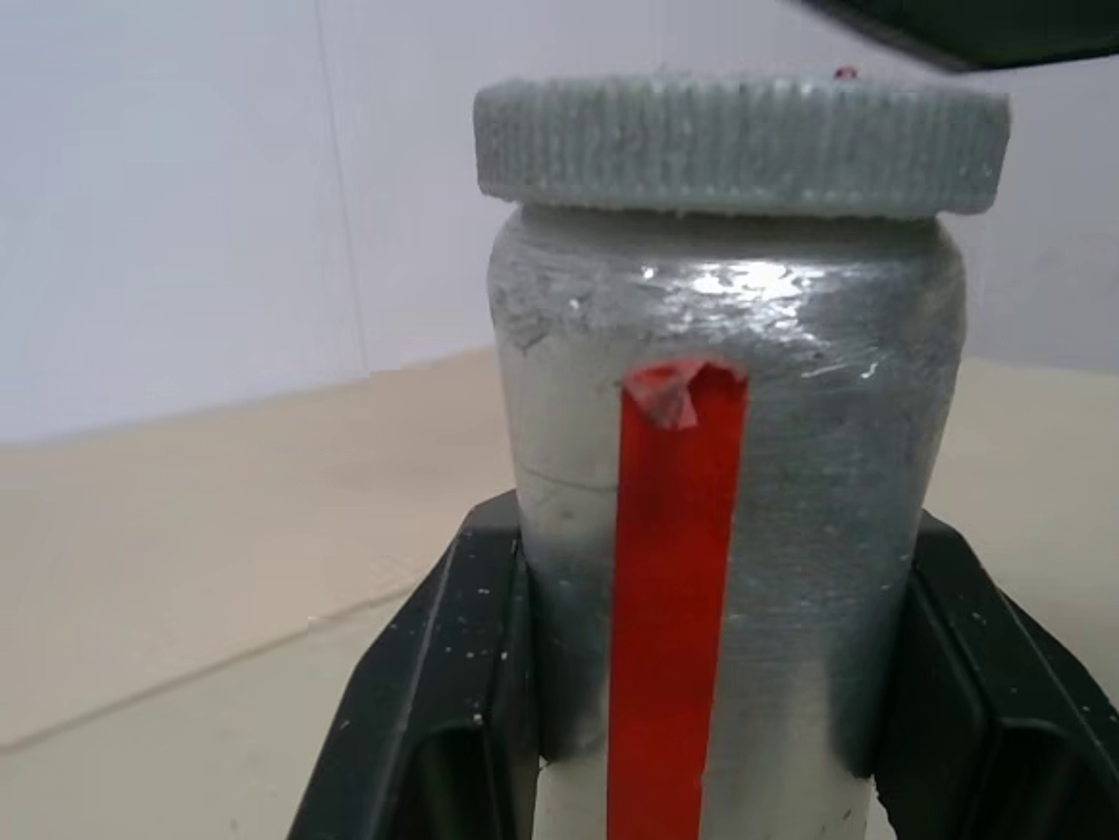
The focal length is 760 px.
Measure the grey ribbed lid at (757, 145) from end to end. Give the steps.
Actual size: about 4.2 cm
Opposite edges: (475, 139), (1003, 151)
Apparent size = sqrt((1003 - 475)^2 + (151 - 139)^2) = 528 px
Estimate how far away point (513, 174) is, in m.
0.061
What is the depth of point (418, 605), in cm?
7.0
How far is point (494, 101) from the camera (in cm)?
6.1
